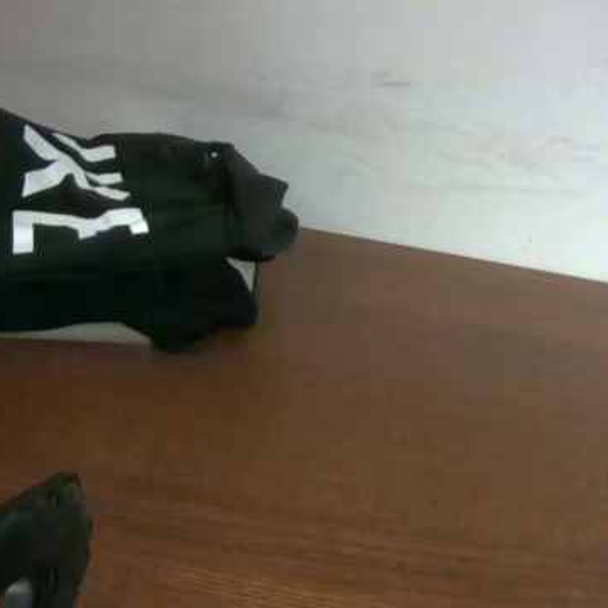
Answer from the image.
Would the gripper have to move left or right to meet the fabric seen at (117,203)? Left.
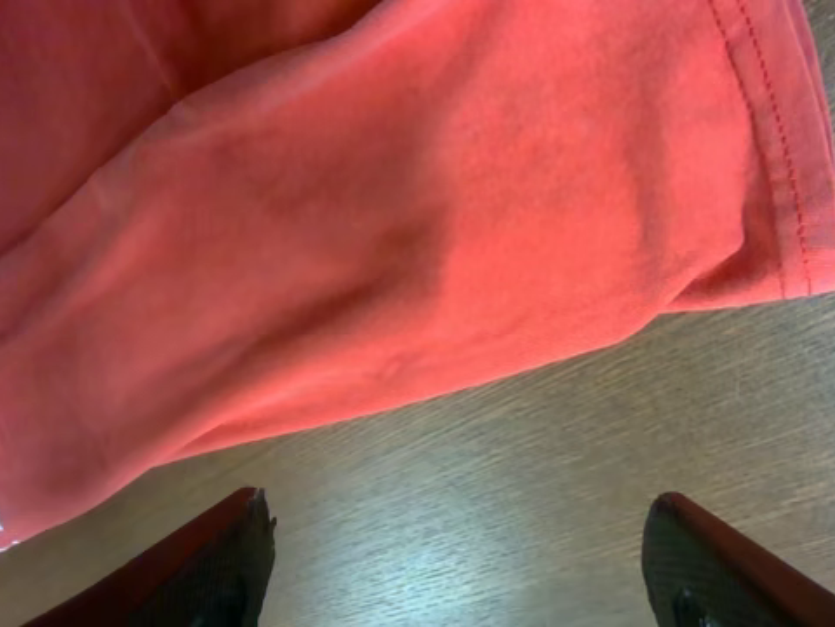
Would the gripper have to move left or right to meet the fabric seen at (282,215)? Left.
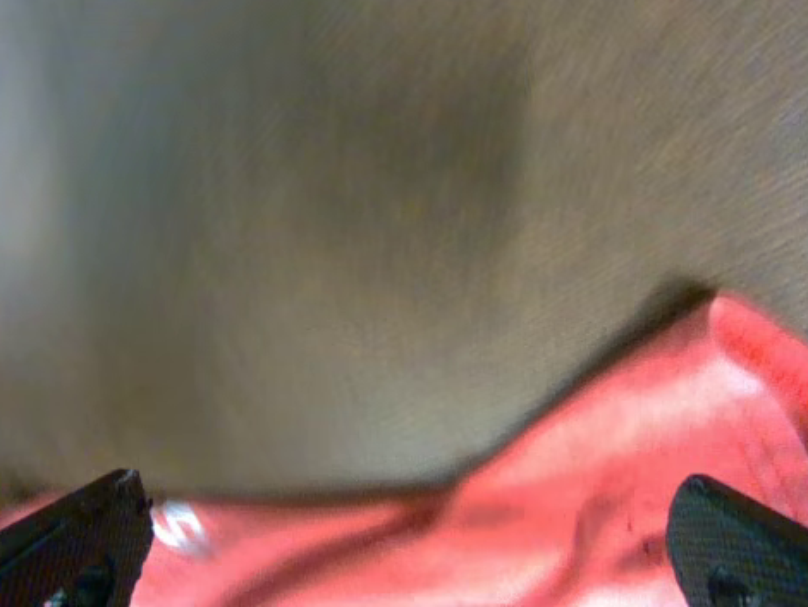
Would the gripper have to move left or right to meet the fabric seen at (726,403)? Right.
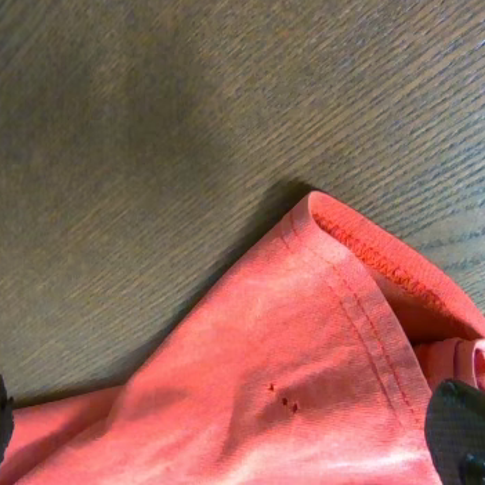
Would the gripper have to move left or right to meet the fabric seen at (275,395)? Right.
